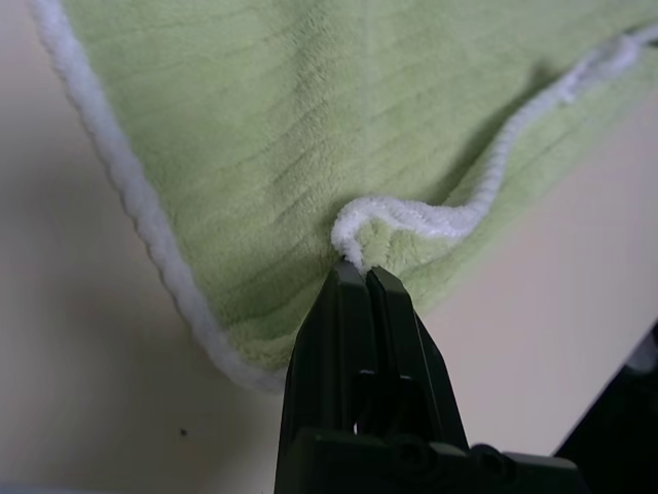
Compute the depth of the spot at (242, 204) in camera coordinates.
13.2cm
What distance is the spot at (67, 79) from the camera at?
12.3cm
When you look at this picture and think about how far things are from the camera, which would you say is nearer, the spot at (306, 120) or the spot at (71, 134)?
The spot at (71, 134)
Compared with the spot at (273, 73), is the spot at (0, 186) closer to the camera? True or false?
True
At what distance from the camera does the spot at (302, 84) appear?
15.6cm
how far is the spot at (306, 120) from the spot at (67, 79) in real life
7.9cm
